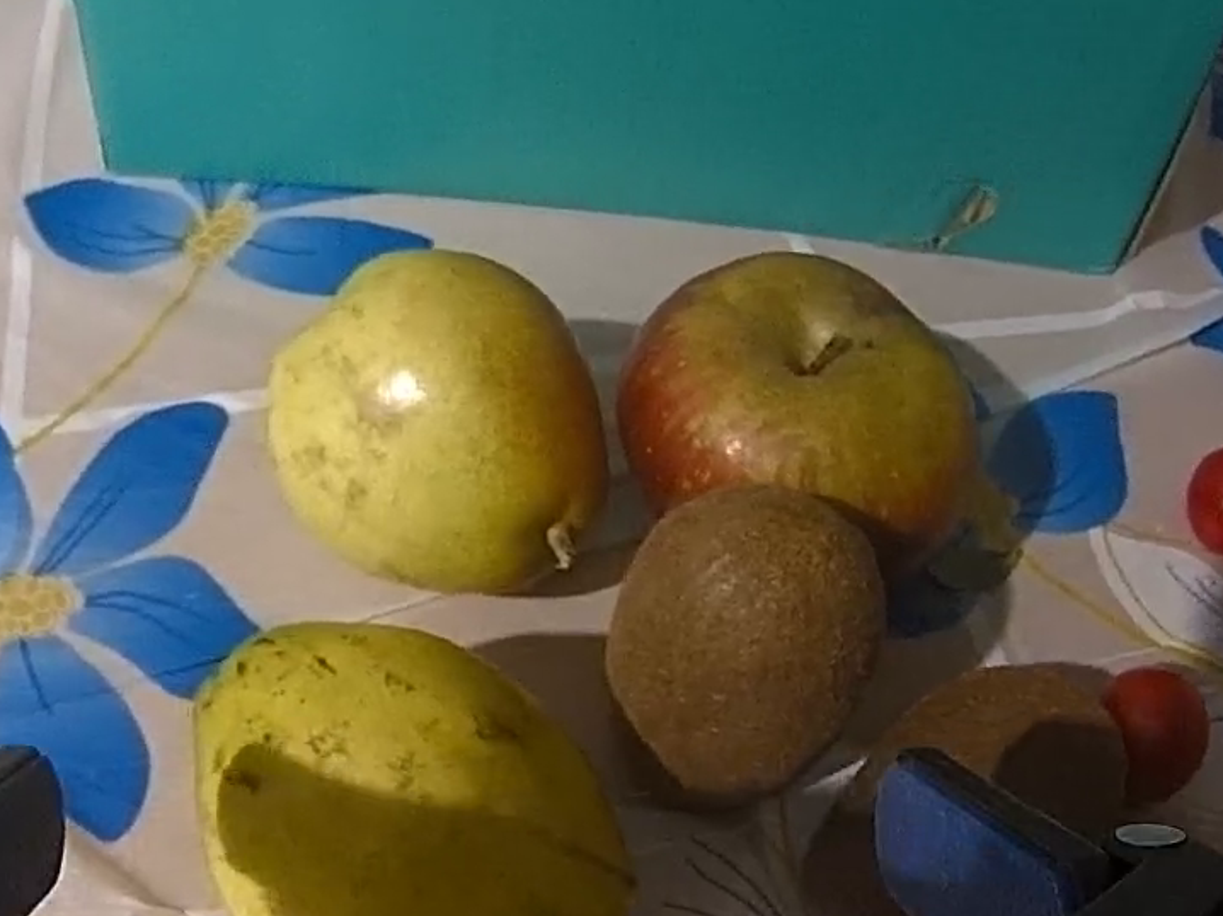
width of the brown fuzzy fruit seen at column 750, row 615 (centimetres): 4.1
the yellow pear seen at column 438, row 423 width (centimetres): 6.0
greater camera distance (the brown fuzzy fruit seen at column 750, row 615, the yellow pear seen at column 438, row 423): yellow pear
